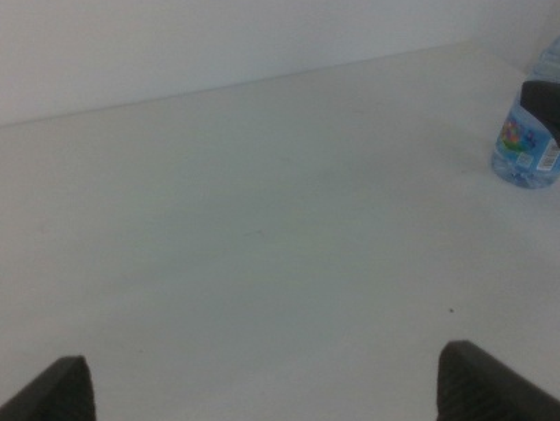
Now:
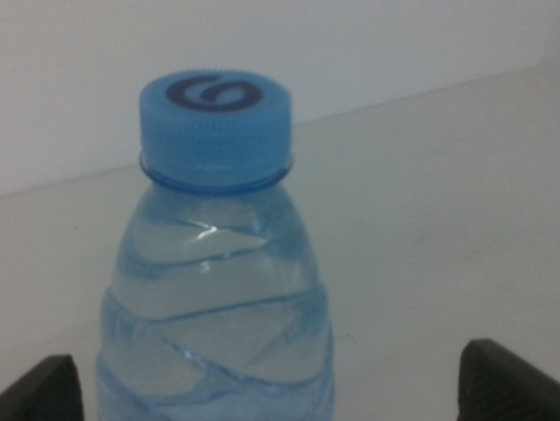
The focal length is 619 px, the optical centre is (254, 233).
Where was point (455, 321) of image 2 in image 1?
[332, 237]
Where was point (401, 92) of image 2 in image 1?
[347, 59]
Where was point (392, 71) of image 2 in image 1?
[339, 43]
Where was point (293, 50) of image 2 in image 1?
[258, 27]
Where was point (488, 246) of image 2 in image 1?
[374, 188]
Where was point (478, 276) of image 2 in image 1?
[359, 209]
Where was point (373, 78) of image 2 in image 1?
[323, 48]
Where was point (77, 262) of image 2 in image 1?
[91, 179]
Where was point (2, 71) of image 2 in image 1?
[44, 44]
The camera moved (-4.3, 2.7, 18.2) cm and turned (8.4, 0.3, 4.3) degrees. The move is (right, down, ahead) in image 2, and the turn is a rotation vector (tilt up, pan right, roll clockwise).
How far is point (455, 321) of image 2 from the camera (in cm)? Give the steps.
In image 1: (332, 237)
Lens distortion: small
With the camera's turn undone = (332, 237) rotated by (-8.4, -0.3, -4.3) degrees = (333, 323)
Disparity in x = 333 − 455 = -122 px
Pixels from centre = 333 − 254 = 79 px
Depth = (focal length × move right − pixels from centre × move ahead) ÷ disparity = (619 × (-4.3) − 79 × 18.2) ÷ (-122) = (-2661.7 − 1437.8) ÷ (-122) = -4099.5 ÷ (-122) = 33.6 cm
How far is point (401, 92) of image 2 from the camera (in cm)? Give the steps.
In image 1: (347, 59)
Lens distortion: small
With the camera's turn undone = (347, 59) rotated by (-8.4, -0.3, -4.3) degrees = (331, 148)
Disparity in x = 331 − 401 = -70 px
Pixels from centre = 331 − 254 = 77 px
Depth = (focal length × move right − pixels from centre × move ahead) ÷ disparity = (619 × (-4.3) − 77 × 18.2) ÷ (-70) = (-2661.7 − 1401.4) ÷ (-70) = -4063.1 ÷ (-70) = 58.0 cm
